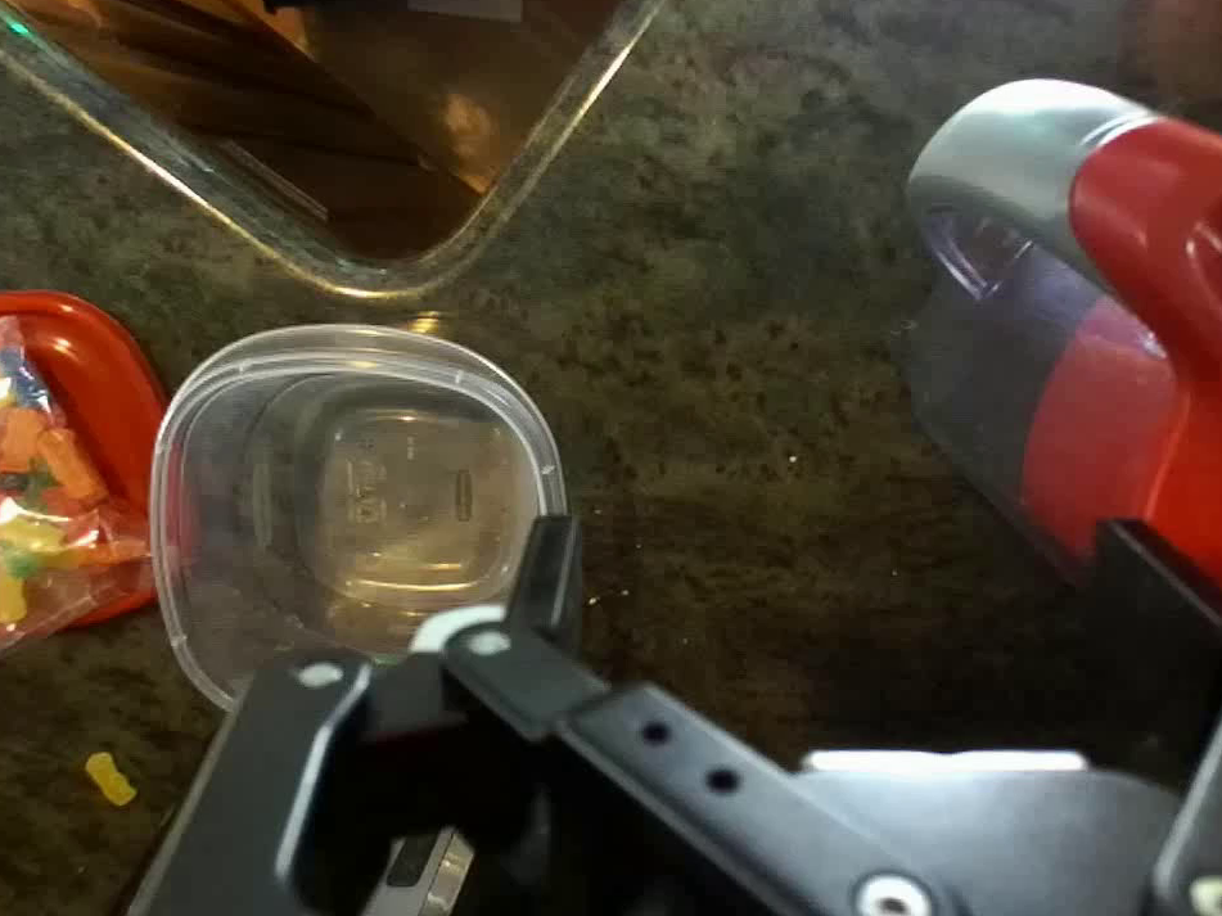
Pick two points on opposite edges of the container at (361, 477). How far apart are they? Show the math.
Physical size ≈ 15.7 cm
Opposite edges: (153, 546), (549, 435)
Size in the image = √((549 − 153)² + (546 − 435)²) = 411 px
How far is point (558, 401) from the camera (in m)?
0.43
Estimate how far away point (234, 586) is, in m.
0.40
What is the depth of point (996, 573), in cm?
45.5
